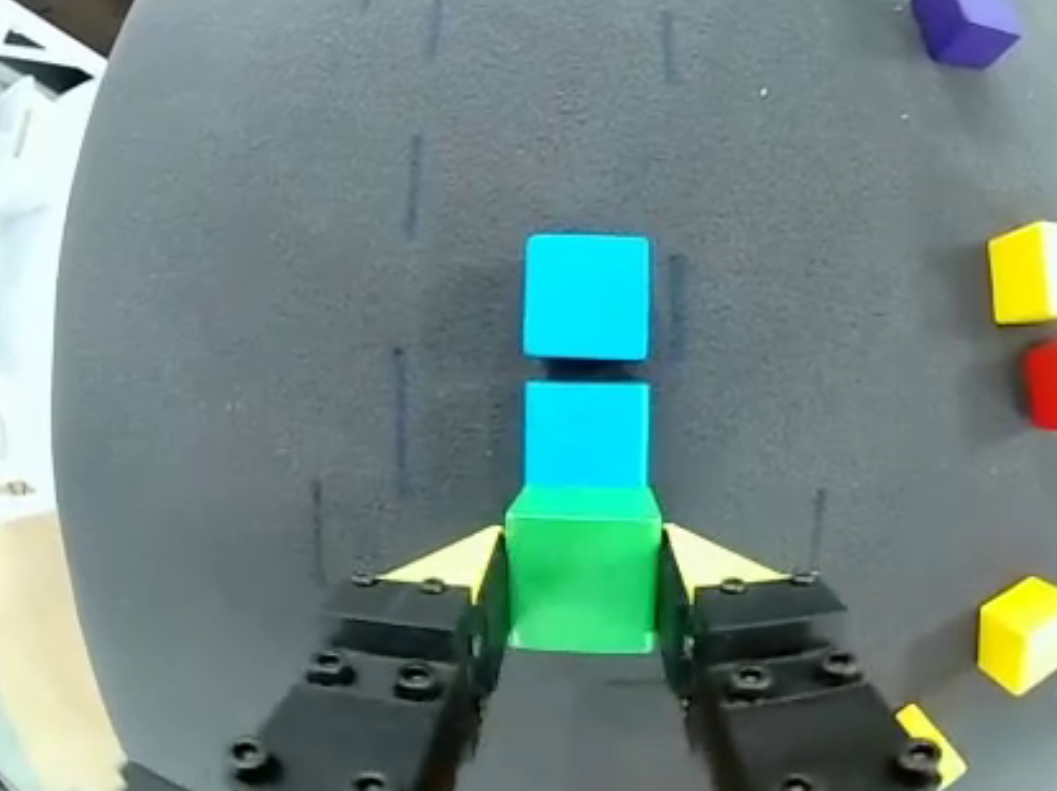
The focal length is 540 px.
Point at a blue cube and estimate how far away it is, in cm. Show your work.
Position in the image: (588, 287)
Edges: (527, 297), (649, 297)
Span in pixels = 649 − 527 = 122 px
Actual span ≈ 3.0 cm
Depth = focal length × actual span / span in pixels = 540 × 3.0 / 122 = 13.3 cm
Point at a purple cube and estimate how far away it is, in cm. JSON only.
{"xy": [968, 19], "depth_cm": 12.8}
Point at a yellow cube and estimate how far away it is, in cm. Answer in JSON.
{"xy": [1042, 266], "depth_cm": 12.2}
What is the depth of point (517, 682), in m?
0.152
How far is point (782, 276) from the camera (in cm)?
15.6
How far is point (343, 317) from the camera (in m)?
0.164
